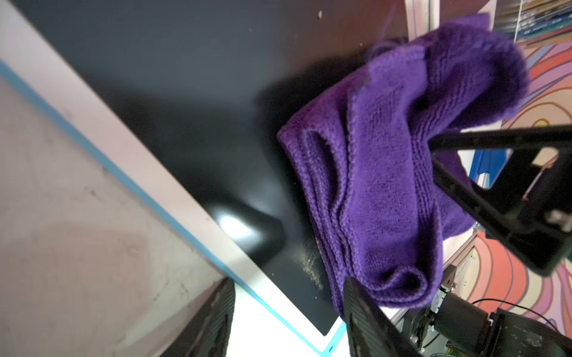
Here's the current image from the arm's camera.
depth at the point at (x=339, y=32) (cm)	9.7
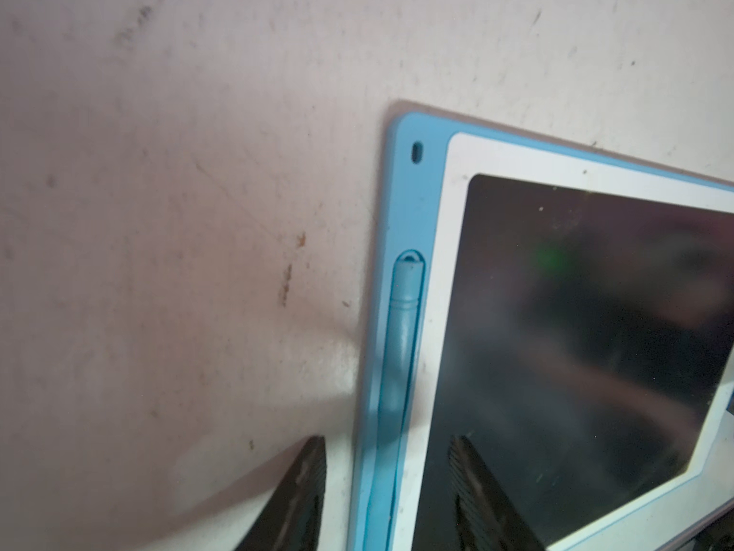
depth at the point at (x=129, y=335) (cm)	7.1
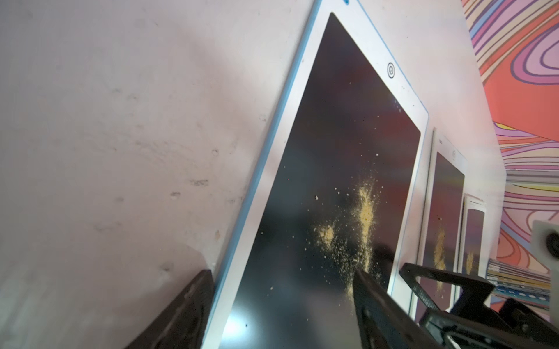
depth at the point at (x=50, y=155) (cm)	6.5
